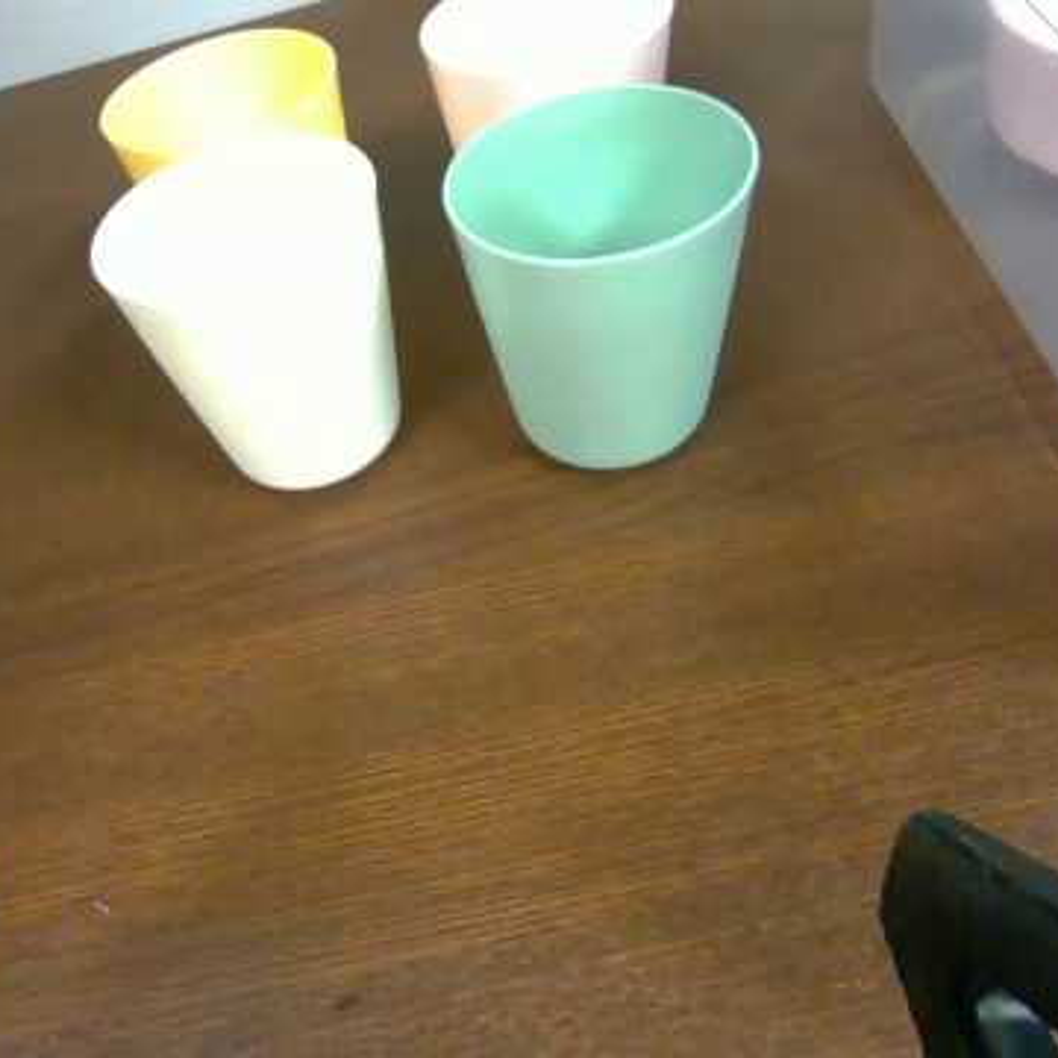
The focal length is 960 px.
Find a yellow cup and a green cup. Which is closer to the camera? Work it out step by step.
Yellow cup: pixel (251, 77), depth ≈ 32.6 cm
Green cup: pixel (598, 189), depth ≈ 27.2 cm
Comparison: 27.2 < 32.6
Closer: green cup
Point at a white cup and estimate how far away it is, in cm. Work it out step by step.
Position in the image: (239, 251)
Edge pixels: (225, 146), (263, 482)
Size in the image = √((263 - 225)² + (482 - 146)²) = 338 px
True size ≈ 9.7 cm
Depth = focal length × true size / size in the image = 960 × 9.7 / 338 = 27.6 cm
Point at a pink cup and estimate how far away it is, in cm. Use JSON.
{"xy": [518, 54], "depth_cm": 29.5}
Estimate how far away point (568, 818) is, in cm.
22.0
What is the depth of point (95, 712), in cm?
26.3
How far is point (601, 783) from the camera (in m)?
0.224
